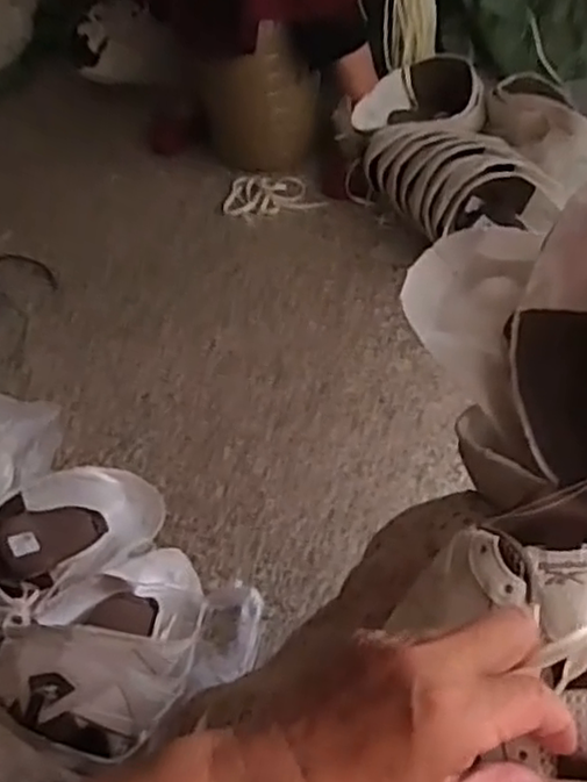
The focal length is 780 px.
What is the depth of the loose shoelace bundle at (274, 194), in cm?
129.5
